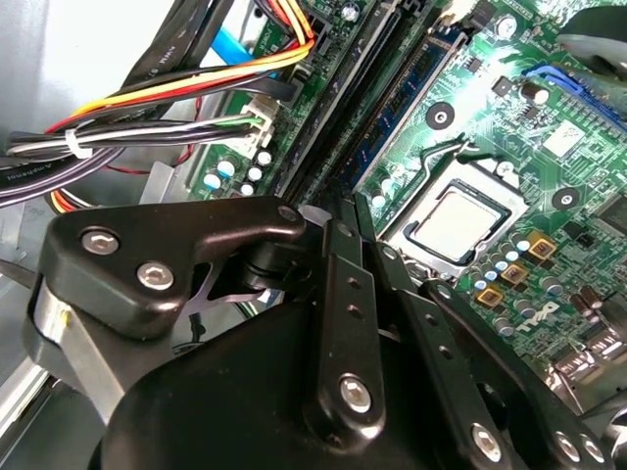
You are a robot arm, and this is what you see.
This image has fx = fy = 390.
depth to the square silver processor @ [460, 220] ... 18.4 cm
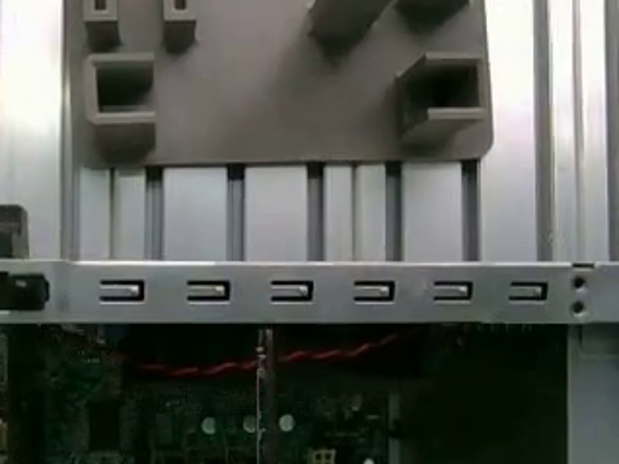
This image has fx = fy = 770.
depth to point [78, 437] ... 33.4 cm
